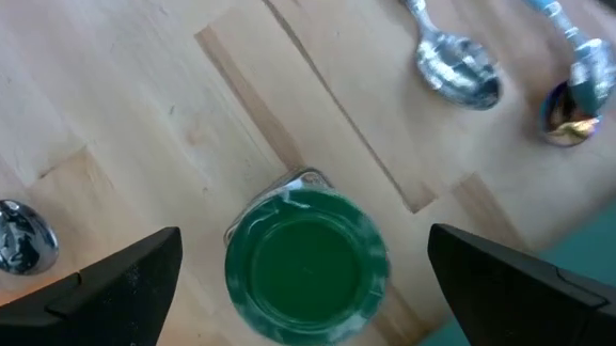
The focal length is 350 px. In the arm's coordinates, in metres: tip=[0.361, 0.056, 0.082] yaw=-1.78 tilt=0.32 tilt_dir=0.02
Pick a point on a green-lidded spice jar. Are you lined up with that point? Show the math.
Green-lidded spice jar: at (305, 264)
Going straight down, the gripper lands at: (314, 244)
Offset right in the picture ≈ -0.003 m
Offset up in the picture ≈ -0.002 m
Picture right, in the arm's axes = (cos(yaw), sin(yaw)) = (cos(-1.78), sin(-1.78)) = (-0.208, -0.978)
Picture up, in the arm's axes = (-sin(yaw), cos(yaw)) = (0.978, -0.208)
Move = offset right × picture right + offset up × picture up = -0.003 × (-0.208, -0.978) + (-0.002) × (0.978, -0.208) = (-0.001, 0.003) m
Target = tip + move = (0.361, 0.056) + (-0.001, 0.003) = (0.360, 0.059) m
Length of the move = √((-0.001)² + 0.003²) = 0.003 m
Lined up (within 0.02 m)? 0.003 < 0.02, so yes
